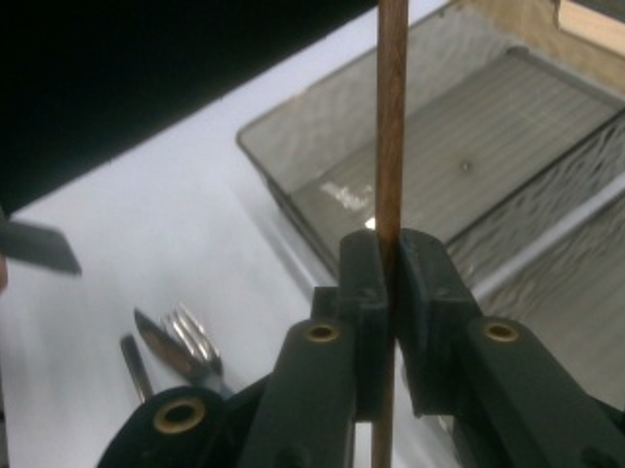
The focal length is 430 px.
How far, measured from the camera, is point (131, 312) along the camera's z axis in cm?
32.2

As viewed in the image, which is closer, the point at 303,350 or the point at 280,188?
the point at 303,350

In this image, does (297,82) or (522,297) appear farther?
(297,82)

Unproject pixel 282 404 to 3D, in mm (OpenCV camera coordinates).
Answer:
(-4, 22, 54)

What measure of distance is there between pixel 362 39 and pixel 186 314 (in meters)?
0.319

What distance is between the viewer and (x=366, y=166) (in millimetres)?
334

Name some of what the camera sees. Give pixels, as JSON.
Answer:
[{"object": "chopstick", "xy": [389, 117]}]

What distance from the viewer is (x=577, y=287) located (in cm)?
23.8

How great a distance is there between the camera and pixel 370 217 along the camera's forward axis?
1.012 feet

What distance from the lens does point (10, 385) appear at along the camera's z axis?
1.041 feet

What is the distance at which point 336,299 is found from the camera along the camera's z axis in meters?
0.078

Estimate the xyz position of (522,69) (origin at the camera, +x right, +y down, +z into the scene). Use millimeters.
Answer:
(178, -140, 345)

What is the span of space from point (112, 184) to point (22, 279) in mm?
107

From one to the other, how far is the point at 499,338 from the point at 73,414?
309 millimetres

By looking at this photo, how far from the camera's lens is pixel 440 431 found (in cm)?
22.1

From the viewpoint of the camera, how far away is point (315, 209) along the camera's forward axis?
0.326 meters

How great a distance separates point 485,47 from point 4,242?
0.360 meters

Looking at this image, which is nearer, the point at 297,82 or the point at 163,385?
the point at 163,385
